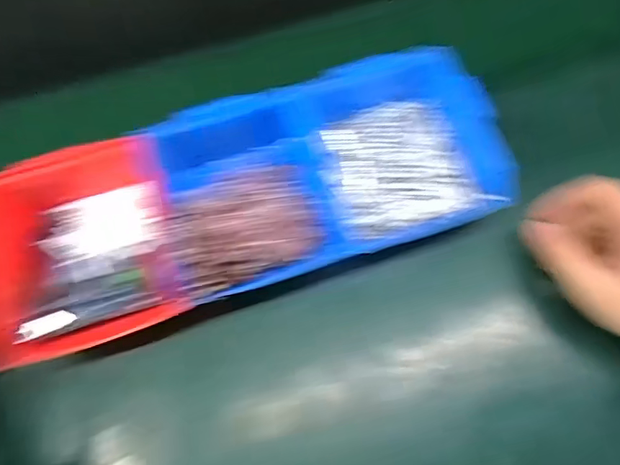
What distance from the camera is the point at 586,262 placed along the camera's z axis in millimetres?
318

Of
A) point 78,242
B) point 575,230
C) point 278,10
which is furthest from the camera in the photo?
point 278,10

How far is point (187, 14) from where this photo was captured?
1.101 m

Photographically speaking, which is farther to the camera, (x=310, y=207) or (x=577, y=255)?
(x=310, y=207)

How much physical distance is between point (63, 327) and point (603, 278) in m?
0.369

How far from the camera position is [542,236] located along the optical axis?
33.8 centimetres

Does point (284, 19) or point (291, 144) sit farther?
point (284, 19)

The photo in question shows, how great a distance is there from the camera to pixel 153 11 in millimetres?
1072

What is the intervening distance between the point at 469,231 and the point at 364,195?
0.329ft

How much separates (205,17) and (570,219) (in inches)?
40.10

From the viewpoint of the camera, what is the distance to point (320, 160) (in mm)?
393

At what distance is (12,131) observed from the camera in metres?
0.604

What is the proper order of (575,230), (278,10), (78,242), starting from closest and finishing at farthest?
(575,230) → (78,242) → (278,10)

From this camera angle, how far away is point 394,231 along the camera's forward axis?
0.364 meters

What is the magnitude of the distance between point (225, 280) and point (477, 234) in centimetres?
21.5

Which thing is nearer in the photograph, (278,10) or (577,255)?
(577,255)

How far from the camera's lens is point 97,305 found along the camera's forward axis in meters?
0.346

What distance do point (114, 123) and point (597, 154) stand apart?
0.891m

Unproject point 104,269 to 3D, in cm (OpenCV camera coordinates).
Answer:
(-14.3, 2.6, 34.3)

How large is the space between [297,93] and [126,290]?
7.57 inches

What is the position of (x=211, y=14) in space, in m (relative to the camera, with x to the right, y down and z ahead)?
(-0.225, -0.502, 1.116)

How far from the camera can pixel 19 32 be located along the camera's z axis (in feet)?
3.213

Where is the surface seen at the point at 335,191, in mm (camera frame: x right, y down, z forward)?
(21, -33, 386)
